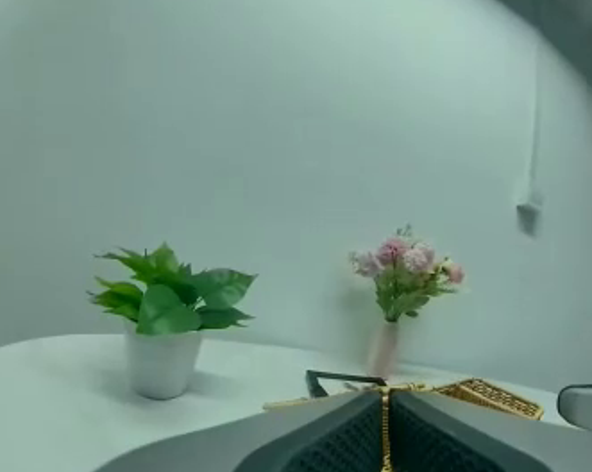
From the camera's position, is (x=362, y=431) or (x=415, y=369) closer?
(x=362, y=431)

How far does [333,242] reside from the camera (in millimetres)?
652

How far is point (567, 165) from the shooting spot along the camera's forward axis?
0.712 m

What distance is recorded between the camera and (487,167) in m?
0.688

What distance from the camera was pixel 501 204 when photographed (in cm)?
68.4

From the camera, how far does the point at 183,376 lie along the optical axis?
337 millimetres

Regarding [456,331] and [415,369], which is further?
[456,331]

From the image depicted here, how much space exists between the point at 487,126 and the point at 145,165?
968 millimetres

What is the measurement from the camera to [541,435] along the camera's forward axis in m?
0.042

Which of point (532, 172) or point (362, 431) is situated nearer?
point (362, 431)

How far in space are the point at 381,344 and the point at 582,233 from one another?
101.9 cm

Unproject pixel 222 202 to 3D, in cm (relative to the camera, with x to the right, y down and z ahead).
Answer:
(-16.9, -7.6, 64.6)

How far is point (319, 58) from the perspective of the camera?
67.7cm

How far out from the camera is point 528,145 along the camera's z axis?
0.703m

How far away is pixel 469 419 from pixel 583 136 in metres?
1.451

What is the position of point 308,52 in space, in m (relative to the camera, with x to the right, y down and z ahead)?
(0.007, -0.492, 0.676)

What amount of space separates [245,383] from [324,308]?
0.281 meters
